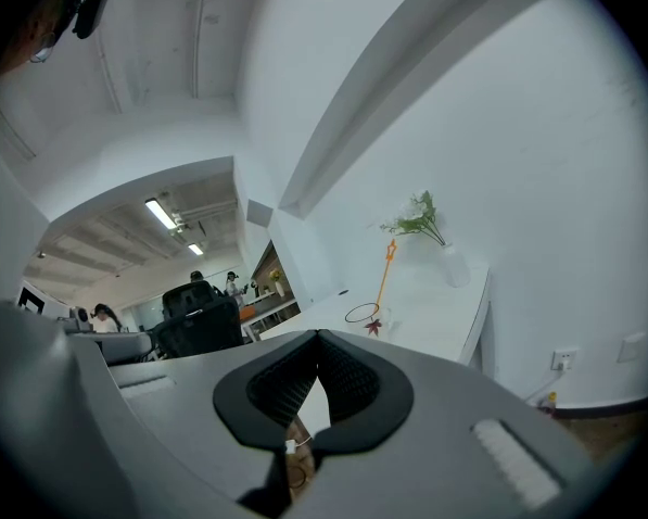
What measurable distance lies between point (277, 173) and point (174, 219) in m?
3.240

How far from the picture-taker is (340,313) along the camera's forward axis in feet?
2.168

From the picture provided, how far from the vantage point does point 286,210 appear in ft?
3.966

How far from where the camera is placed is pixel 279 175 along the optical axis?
957 mm

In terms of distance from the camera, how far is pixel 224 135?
116.5cm

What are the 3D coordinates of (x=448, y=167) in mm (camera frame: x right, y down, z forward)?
(377, -268, 380)

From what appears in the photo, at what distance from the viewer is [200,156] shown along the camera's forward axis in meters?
1.038

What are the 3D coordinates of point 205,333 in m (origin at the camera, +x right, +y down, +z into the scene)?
(-0.673, 0.438, 0.772)

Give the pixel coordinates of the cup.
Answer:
(365, 315)

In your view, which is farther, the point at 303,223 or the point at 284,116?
the point at 303,223

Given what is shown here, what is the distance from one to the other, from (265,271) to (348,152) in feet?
10.662

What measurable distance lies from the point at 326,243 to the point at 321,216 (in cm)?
18.6

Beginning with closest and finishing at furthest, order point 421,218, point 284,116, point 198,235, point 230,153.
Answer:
point 421,218 → point 284,116 → point 230,153 → point 198,235

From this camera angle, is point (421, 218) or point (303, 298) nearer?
point (421, 218)

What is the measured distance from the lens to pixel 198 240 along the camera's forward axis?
162.95 inches

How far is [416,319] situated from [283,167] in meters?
0.986

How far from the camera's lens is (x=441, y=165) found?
1.299 ft

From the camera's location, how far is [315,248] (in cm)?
123.0
